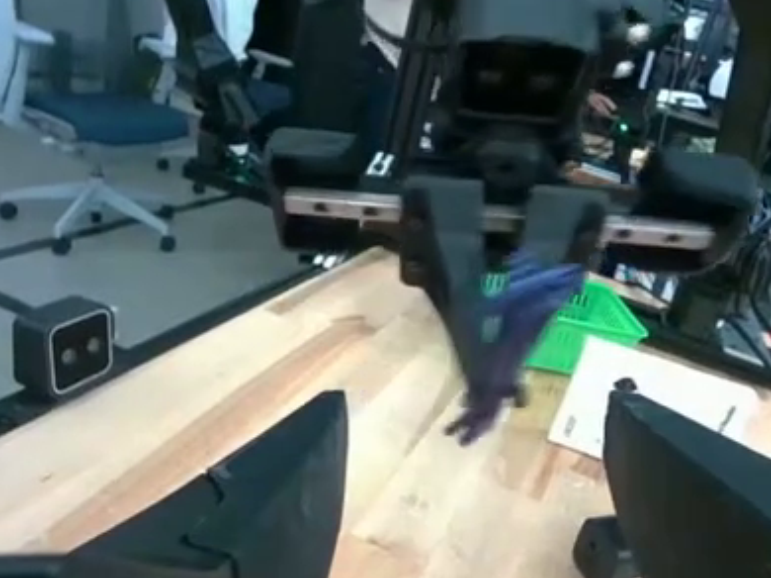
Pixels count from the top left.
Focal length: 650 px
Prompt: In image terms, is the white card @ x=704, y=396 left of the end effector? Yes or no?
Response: No.

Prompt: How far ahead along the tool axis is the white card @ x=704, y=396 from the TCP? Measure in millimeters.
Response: 281

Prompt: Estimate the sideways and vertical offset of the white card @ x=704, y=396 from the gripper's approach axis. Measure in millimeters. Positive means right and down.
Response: 171, 144

